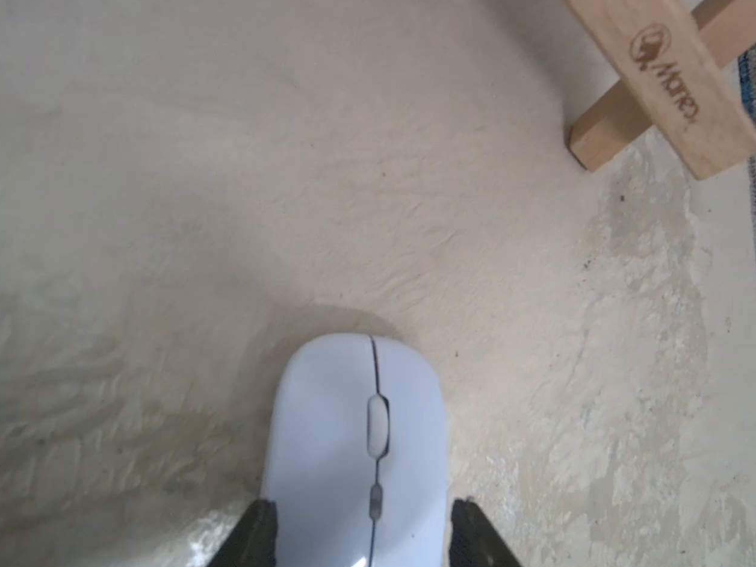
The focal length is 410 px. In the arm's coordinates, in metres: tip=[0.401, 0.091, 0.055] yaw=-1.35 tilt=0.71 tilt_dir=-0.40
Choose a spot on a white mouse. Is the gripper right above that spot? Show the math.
White mouse: pixel (350, 415)
Going straight down, the gripper lands at: (344, 506)
Gap right in the picture ≈ 0.002 m
Gap up in the picture ≈ 0.021 m
Picture right, in the arm's axes = (cos(yaw), sin(yaw)) = (cos(-1.35), sin(-1.35)) = (0.219, -0.976)
Picture up, in the arm's axes = (-sin(yaw), cos(yaw)) = (0.976, 0.219)
Move = gap right * picture right + gap up * picture up = 0.002 * (0.219, -0.976) + 0.021 * (0.976, 0.219) = (0.021, 0.003) m
New position = tip + move = (0.401, 0.091) + (0.021, 0.003) = (0.422, 0.094) m
Length of the move = sqrt(0.021^2 + 0.003^2) = 0.021 m
Lined up (within 0.02 m)? 0.021 >= 0.02, so no
